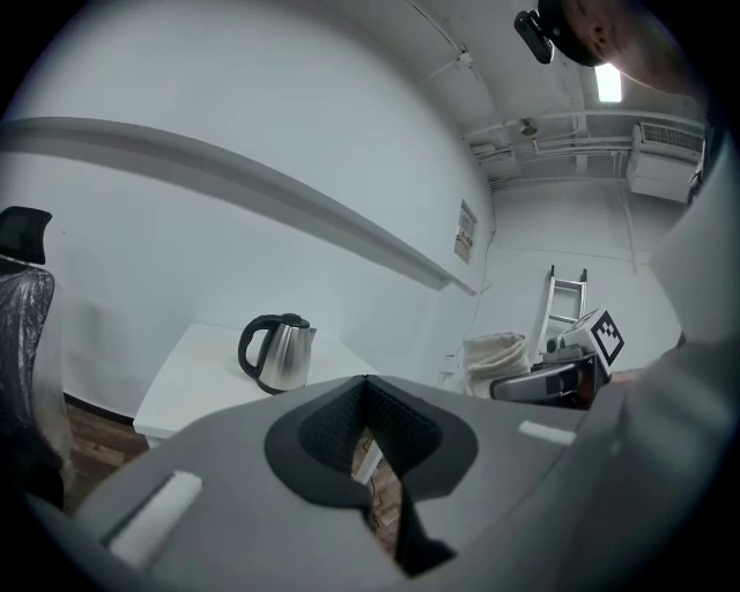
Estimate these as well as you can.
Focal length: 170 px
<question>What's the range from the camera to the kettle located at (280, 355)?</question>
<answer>41.2 centimetres</answer>
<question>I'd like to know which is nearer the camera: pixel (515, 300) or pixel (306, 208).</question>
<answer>Pixel (306, 208)</answer>
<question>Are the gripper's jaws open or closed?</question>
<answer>The gripper's jaws are slightly open, with their tips close together.</answer>
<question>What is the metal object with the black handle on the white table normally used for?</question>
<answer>Boiling water</answer>
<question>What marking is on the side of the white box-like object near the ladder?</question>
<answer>A black-and-white square marker pattern</answer>
